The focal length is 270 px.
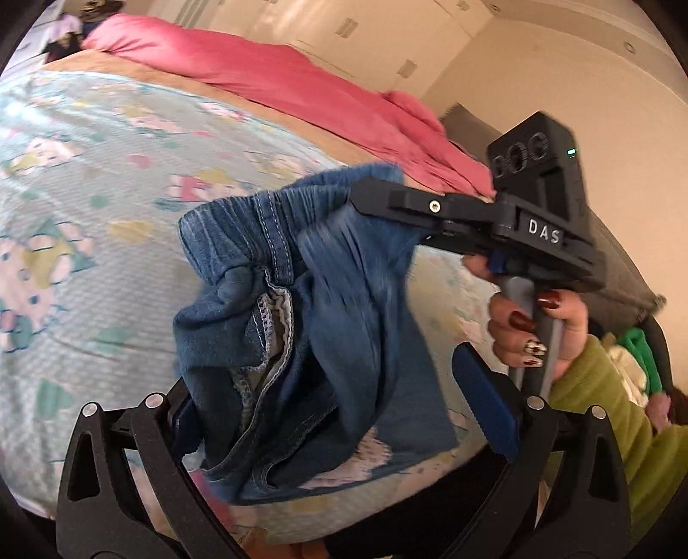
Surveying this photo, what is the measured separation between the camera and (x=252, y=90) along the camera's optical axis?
531 mm

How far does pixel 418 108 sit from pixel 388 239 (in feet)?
4.042

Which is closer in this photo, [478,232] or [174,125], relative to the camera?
[478,232]

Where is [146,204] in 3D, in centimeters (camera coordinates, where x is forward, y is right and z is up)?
(18.3, -17.5, 6.2)

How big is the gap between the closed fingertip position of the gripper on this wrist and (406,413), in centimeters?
11.2

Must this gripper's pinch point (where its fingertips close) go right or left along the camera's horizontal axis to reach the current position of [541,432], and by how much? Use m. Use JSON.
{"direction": "right", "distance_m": 0.058}

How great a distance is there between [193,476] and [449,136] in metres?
2.279

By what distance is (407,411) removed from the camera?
193mm

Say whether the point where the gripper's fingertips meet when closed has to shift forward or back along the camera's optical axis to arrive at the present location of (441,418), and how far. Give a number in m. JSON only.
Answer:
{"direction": "forward", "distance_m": 0.078}

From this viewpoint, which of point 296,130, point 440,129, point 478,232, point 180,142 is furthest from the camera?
point 440,129

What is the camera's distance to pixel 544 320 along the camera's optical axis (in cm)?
13.5

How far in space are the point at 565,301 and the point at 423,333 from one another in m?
0.178

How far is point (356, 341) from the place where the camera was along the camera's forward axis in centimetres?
11.8

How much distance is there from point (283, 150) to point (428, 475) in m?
0.496

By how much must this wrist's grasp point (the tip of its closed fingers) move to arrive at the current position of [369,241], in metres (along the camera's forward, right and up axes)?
(-0.006, 0.013, 0.050)

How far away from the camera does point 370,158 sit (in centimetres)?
74.7

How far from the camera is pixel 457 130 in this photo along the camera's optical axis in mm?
1756

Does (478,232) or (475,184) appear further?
(475,184)

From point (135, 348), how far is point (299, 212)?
0.126 meters

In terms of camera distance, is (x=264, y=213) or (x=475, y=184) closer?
(x=264, y=213)

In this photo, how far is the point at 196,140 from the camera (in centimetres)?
28.6

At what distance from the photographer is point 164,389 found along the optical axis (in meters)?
0.113

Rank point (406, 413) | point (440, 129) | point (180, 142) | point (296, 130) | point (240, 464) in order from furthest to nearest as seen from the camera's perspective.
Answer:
point (440, 129) > point (296, 130) > point (180, 142) > point (406, 413) > point (240, 464)

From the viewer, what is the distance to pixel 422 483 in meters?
0.180

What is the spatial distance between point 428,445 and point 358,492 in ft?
0.239

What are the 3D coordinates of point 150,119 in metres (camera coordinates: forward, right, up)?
(0.249, -0.271, 0.217)

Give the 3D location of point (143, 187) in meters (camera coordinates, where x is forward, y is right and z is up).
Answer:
(0.191, -0.192, 0.084)
